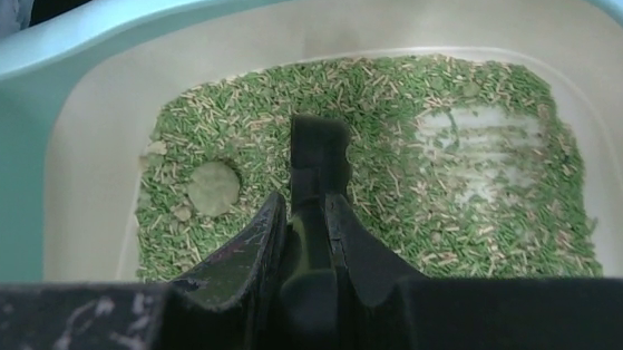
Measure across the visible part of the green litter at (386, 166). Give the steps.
Physical span ≈ 27.4 cm
Opposite edges: (145, 168), (583, 165)
Span in pixels = sqrt((583 - 145)^2 + (168 - 165)^2) = 438 px
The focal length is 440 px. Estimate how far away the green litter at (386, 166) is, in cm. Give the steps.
Distance from the camera = focal length * physical span / span in pixels = 440 * 27.4 / 438 = 27.5 cm
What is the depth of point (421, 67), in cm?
25.9
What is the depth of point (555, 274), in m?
0.238
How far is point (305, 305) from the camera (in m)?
0.081
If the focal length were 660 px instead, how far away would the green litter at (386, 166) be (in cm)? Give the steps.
Distance from the camera = focal length * physical span / span in pixels = 660 * 27.4 / 438 = 41.3 cm
